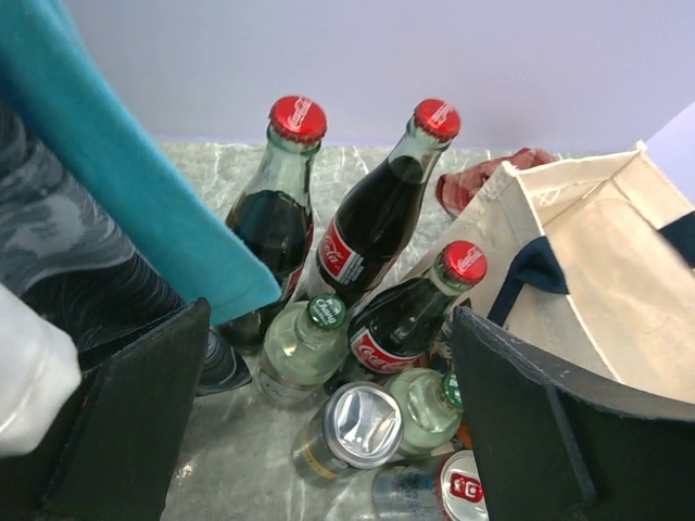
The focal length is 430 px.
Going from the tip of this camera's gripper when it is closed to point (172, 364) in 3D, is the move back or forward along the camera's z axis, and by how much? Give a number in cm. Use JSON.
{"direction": "back", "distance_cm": 3.1}

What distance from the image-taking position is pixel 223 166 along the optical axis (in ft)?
1.732

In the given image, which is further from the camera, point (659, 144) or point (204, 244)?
point (659, 144)

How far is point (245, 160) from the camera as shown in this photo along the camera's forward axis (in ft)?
1.783

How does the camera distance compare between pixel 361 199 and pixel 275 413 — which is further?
pixel 275 413

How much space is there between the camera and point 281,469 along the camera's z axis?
383mm

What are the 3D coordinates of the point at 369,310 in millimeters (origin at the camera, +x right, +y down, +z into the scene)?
(18, 36, 317)

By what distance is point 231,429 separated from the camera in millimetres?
386

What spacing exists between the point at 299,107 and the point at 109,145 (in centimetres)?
11.5

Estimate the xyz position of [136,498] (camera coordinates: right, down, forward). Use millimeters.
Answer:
(-49, 56, 99)

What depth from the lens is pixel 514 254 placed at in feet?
0.924

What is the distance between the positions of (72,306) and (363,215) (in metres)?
0.207

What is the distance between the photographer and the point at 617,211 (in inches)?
13.72

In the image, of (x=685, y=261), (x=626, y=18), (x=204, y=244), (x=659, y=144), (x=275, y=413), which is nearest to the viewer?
(x=204, y=244)

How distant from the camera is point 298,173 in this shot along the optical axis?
0.732ft

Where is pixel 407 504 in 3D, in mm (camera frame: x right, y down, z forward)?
(49, 193, 337)

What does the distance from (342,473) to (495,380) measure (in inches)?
8.97

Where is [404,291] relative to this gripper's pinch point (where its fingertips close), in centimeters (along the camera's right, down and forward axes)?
(4.5, 0.1, 13.4)

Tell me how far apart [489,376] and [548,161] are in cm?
65.7

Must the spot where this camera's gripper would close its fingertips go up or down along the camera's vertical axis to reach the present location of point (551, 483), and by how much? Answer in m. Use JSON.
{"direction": "down", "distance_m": 0.022}

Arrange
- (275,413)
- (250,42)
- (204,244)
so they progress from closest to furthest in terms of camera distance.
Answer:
(204,244), (275,413), (250,42)

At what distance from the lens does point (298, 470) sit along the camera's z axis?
382mm

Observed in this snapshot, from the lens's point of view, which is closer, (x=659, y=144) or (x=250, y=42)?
(x=250, y=42)

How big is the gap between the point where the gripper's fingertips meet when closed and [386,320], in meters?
0.154

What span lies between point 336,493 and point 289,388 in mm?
125

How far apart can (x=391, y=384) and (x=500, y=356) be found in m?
0.245

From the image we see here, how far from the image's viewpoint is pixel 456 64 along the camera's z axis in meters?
0.534
